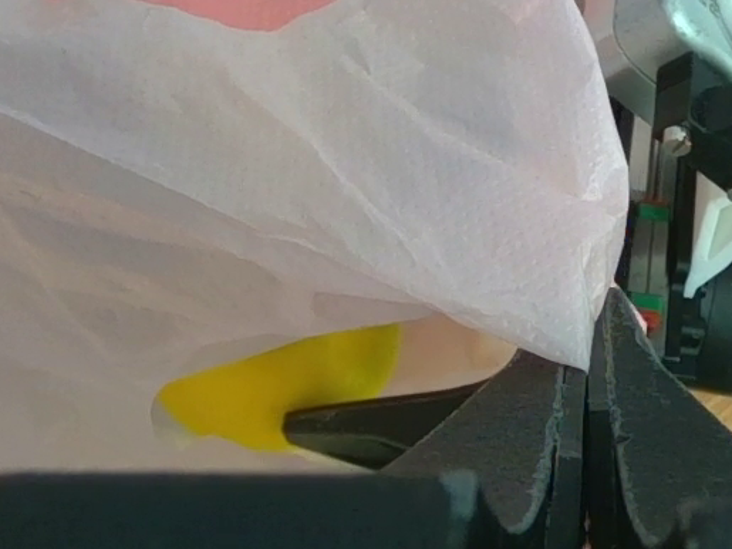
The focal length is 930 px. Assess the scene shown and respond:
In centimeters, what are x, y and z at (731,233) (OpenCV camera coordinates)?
(7.8, -0.8, 18.7)

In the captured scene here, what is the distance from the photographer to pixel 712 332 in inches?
8.41

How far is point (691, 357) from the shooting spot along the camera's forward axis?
0.215 metres

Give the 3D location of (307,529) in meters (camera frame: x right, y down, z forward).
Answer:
(-0.002, 0.009, 0.035)

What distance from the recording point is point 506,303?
0.387 feet

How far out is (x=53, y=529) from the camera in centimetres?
3.8

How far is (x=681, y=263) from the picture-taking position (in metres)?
0.194

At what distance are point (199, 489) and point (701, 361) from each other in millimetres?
202

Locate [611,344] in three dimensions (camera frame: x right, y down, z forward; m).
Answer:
(0.031, 0.009, 0.115)

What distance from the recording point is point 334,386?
26.5 cm

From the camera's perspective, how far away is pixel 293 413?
0.880 feet

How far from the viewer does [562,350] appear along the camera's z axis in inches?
4.45

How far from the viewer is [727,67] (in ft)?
0.498
